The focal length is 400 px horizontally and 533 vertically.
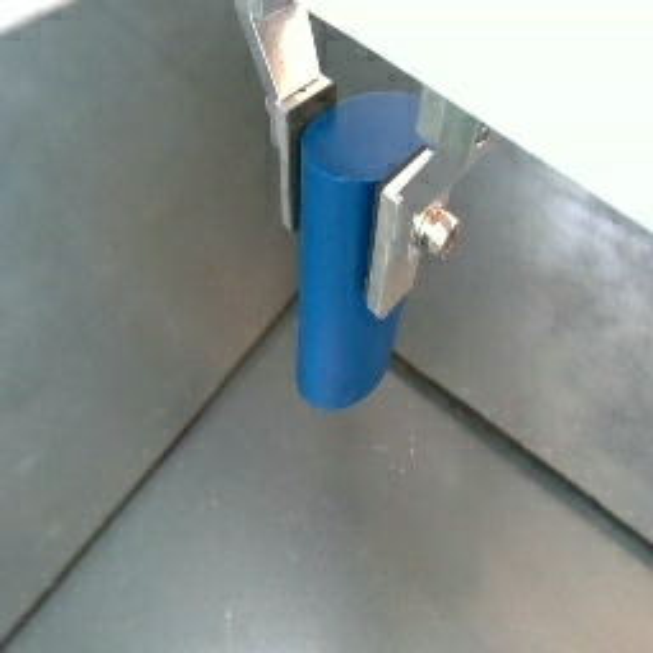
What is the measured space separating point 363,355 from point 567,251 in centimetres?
16.7

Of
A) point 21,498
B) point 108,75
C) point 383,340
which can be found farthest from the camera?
point 108,75

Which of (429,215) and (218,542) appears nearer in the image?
(429,215)

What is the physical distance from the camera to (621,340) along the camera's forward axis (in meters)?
0.24

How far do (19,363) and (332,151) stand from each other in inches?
8.31

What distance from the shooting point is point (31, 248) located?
0.763 feet

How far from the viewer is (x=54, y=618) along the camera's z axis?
0.23 meters

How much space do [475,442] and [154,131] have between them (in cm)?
27.5

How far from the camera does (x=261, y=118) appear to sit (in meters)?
0.32

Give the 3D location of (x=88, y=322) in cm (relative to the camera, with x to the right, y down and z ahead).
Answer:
(-14.5, -0.3, 24.8)

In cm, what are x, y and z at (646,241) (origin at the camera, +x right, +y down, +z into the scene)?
(19.5, -3.9, 23.5)

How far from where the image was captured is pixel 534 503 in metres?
0.26

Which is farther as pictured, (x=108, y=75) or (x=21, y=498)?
(x=108, y=75)

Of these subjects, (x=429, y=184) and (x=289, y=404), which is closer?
(x=429, y=184)

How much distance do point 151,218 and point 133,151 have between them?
0.112 feet

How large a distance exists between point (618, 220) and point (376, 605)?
0.23 metres

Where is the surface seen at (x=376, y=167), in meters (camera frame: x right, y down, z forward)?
(0.018, -0.038, 0.125)

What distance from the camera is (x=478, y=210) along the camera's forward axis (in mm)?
276

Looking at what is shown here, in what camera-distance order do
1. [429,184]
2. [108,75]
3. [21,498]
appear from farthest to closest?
1. [108,75]
2. [21,498]
3. [429,184]

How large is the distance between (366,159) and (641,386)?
217mm

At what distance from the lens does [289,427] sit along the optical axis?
28.8 centimetres

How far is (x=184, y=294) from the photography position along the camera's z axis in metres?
0.28

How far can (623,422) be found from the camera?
0.782 feet
